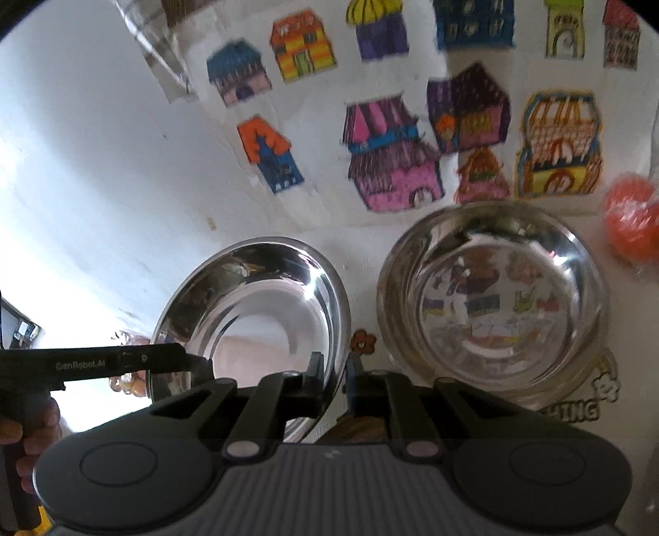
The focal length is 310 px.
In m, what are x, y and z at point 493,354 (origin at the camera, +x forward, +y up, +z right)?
(0.171, -0.043, 0.101)

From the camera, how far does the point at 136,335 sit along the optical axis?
33.67 inches

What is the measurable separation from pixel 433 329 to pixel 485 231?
87 mm

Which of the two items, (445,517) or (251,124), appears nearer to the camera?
(445,517)

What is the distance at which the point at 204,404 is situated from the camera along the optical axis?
2.86 inches

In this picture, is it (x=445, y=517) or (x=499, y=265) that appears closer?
(x=445, y=517)

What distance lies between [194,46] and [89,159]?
0.22 metres

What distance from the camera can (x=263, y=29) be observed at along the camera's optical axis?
14.4 cm

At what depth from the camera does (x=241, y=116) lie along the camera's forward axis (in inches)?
8.14

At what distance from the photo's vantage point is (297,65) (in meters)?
0.17

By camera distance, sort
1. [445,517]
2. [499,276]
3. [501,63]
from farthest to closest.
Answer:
[499,276]
[501,63]
[445,517]

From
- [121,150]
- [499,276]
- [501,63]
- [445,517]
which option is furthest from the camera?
[121,150]

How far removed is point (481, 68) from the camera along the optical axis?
0.463 ft

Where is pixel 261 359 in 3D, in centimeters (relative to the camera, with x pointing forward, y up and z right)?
(18.3, -4.6, -4.5)

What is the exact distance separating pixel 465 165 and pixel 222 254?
189 millimetres

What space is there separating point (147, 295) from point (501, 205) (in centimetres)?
62.9

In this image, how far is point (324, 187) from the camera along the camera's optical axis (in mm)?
259

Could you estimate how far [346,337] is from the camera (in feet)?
0.49

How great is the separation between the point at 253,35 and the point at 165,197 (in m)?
0.22

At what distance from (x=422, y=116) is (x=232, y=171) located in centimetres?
17.5

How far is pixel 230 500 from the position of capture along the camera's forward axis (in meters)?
0.04

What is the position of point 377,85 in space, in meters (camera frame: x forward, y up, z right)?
(0.170, 0.133, 0.029)

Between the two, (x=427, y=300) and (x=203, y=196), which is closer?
(x=427, y=300)
